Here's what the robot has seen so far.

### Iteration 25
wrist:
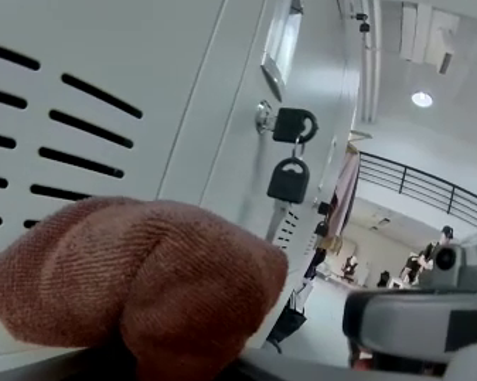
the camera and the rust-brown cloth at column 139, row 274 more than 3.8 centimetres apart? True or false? True
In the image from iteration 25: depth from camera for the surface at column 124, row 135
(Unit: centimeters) 6.2 centimetres
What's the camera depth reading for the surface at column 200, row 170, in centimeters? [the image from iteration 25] 10.0 centimetres

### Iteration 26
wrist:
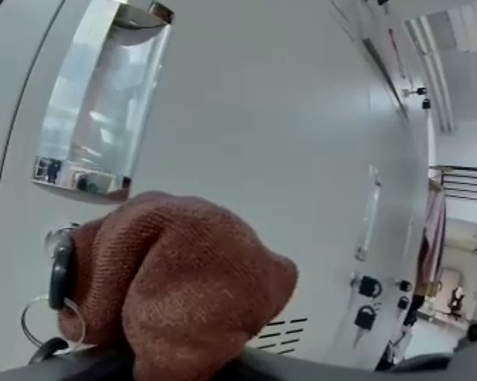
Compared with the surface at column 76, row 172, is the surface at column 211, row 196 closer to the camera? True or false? False
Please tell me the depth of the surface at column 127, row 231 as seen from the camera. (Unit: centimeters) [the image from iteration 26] 6.1 centimetres
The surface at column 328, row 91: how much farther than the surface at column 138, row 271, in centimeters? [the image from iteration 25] 27.3 centimetres
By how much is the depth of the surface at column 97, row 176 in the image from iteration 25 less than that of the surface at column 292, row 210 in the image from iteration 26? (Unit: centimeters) 10.4 centimetres
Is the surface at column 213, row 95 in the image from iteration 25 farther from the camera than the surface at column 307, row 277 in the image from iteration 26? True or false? False
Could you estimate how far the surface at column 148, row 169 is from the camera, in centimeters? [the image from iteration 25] 7.3 centimetres
